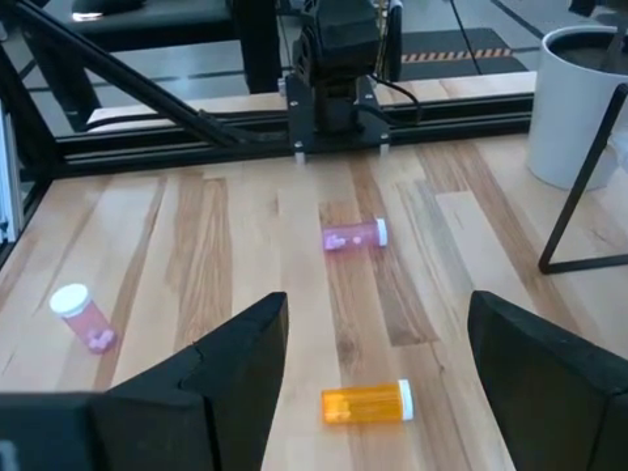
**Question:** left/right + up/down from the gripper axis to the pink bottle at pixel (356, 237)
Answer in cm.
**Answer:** 0.4 centimetres right and 9.1 centimetres down

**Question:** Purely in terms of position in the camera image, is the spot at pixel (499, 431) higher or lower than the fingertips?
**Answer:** lower

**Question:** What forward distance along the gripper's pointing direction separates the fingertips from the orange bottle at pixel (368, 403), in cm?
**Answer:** 13.6 centimetres

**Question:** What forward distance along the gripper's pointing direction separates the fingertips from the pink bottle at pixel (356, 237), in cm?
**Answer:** 29.3 centimetres

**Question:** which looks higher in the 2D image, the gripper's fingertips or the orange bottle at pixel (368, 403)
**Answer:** the gripper's fingertips

